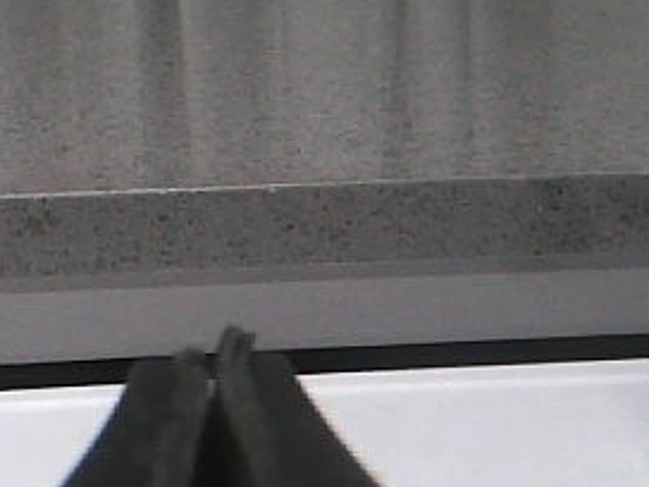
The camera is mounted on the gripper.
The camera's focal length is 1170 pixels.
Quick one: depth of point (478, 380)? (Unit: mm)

557 millimetres

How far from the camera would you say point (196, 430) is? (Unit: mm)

103 millimetres

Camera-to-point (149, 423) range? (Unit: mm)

103 millimetres

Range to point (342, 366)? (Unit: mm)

570 millimetres

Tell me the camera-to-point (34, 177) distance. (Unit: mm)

524 millimetres

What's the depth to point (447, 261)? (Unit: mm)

540 millimetres

